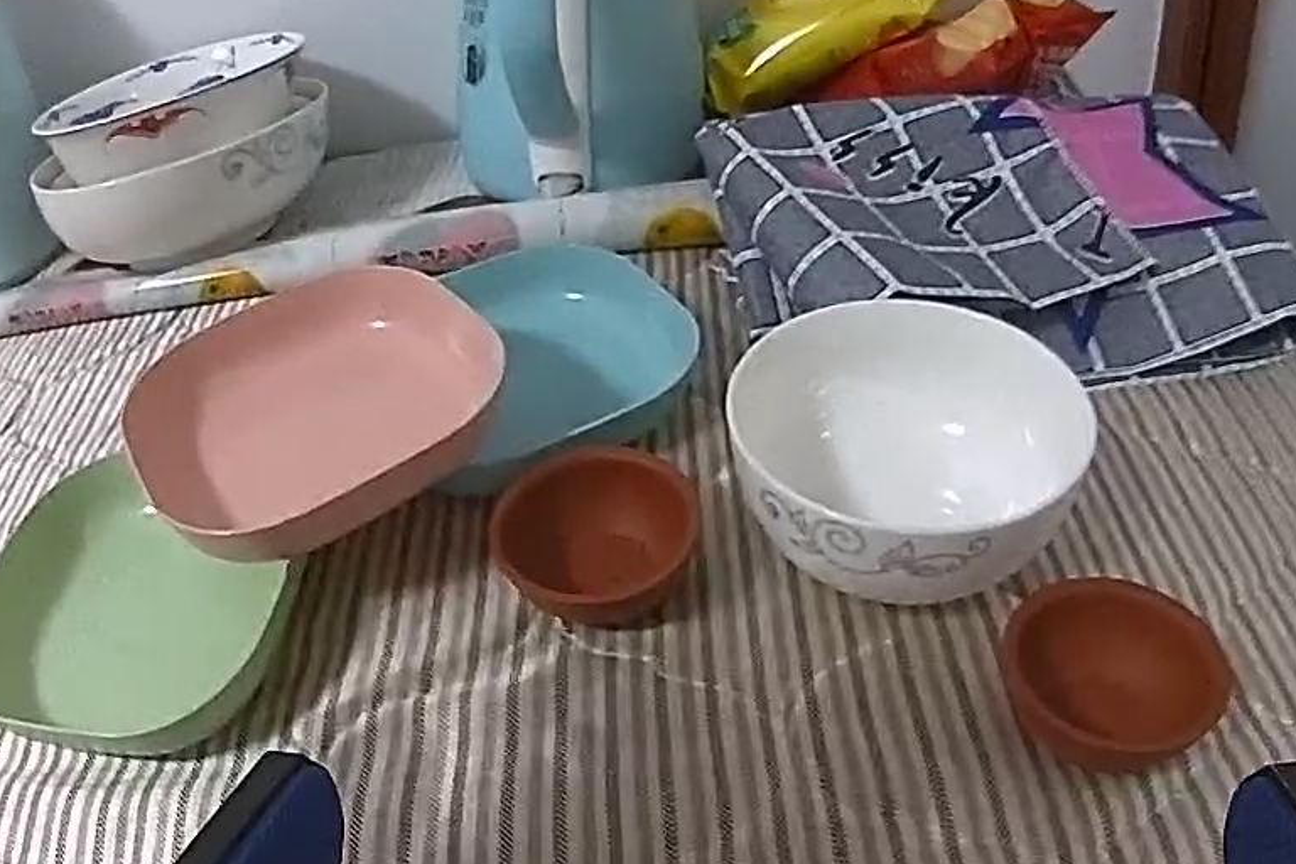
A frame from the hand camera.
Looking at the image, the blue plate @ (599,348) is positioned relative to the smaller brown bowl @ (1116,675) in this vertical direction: up.
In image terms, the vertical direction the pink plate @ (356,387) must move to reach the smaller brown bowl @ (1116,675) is down.
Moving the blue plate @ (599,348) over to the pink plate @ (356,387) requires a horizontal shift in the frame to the left.
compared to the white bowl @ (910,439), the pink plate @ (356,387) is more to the left in this shot.
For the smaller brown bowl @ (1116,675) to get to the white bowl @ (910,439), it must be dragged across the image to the left.
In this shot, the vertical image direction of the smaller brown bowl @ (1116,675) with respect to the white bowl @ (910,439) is down.
